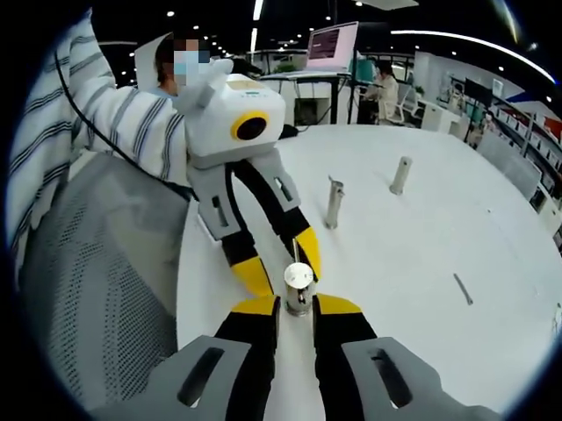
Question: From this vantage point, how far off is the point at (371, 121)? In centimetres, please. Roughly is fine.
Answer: about 198 centimetres

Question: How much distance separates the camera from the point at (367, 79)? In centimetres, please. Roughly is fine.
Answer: about 132 centimetres

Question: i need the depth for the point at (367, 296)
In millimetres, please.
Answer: about 162 millimetres

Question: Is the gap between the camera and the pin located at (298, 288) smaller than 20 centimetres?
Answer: yes

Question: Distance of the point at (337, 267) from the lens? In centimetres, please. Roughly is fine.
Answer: about 19 centimetres

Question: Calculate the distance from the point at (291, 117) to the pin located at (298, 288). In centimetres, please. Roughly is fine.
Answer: about 196 centimetres

